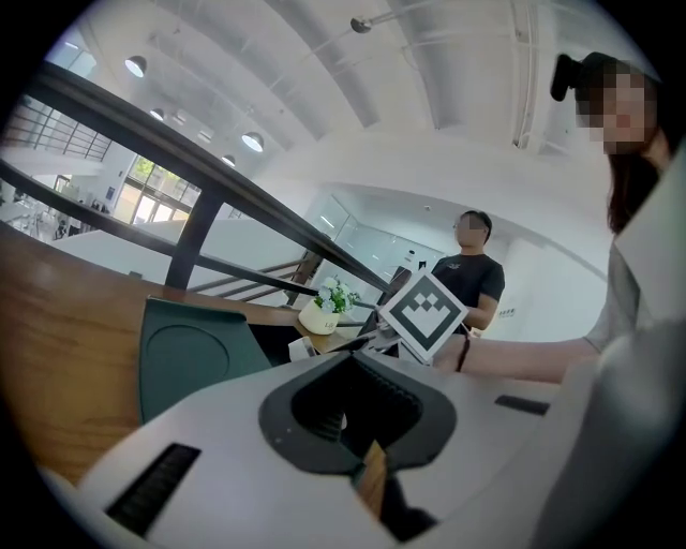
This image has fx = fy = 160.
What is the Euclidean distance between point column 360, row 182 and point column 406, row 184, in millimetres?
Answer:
712 mm.
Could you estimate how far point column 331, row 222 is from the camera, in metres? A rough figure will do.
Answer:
3.80 m.
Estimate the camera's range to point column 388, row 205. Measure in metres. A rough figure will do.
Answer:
3.33 m.
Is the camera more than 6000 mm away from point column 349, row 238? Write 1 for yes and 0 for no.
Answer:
0
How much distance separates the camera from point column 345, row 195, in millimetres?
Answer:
3411 mm.
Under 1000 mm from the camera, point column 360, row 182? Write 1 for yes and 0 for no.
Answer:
0
